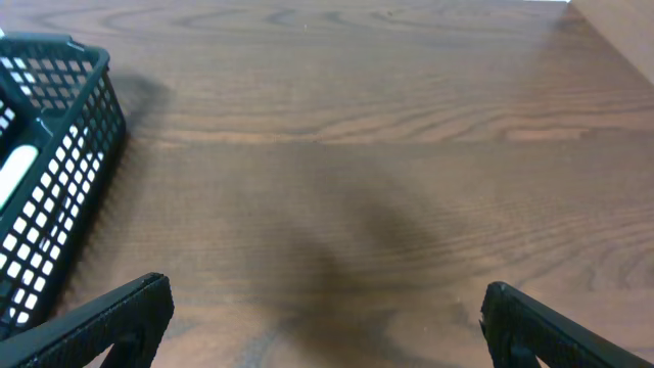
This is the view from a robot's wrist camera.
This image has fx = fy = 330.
Check: the black basket seen at (72,136) lies to the left of the end effector? Yes.
